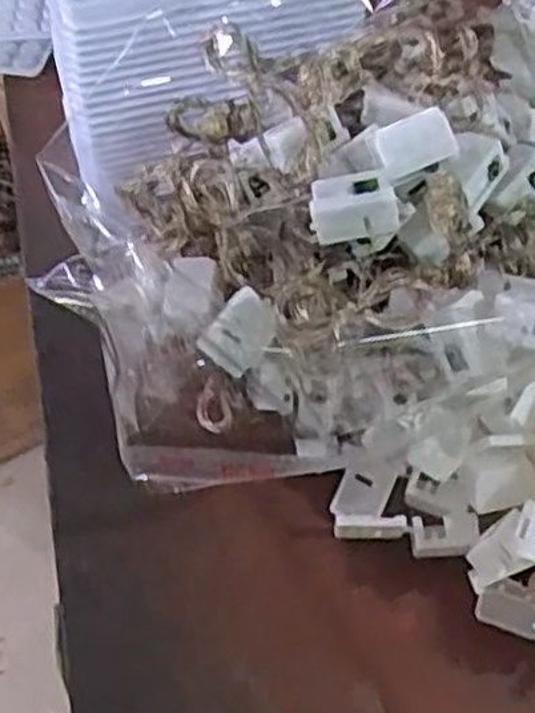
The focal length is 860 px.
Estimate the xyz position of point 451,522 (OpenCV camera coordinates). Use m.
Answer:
(0.071, 0.063, 0.335)

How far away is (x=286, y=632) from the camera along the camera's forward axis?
331 millimetres

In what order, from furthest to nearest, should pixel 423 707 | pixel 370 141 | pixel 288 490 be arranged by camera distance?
pixel 288 490, pixel 423 707, pixel 370 141

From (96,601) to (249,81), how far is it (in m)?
0.205

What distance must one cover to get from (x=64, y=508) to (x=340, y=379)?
132 mm

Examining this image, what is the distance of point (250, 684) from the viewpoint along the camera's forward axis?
0.321 meters

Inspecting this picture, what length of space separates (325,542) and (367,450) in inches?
1.58

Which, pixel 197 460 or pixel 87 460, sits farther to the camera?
pixel 87 460

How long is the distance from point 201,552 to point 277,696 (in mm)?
62

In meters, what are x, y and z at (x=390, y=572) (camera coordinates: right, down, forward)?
(0.048, 0.083, 0.341)

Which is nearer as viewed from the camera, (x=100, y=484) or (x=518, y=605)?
(x=518, y=605)

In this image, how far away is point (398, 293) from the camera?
296 mm

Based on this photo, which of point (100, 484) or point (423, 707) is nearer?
point (423, 707)

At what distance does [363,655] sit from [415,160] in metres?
0.179

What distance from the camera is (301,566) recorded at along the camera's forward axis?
344 mm

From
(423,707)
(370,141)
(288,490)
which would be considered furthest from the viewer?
(288,490)

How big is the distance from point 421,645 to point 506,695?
0.110 ft

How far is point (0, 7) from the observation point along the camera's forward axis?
519 millimetres

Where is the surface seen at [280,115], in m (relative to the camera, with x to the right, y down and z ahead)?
(0.005, -0.088, 0.307)

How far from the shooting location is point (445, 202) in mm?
280

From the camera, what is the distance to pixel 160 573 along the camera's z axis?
13.66 inches

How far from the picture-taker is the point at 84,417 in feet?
1.258

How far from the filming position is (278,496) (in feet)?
1.180
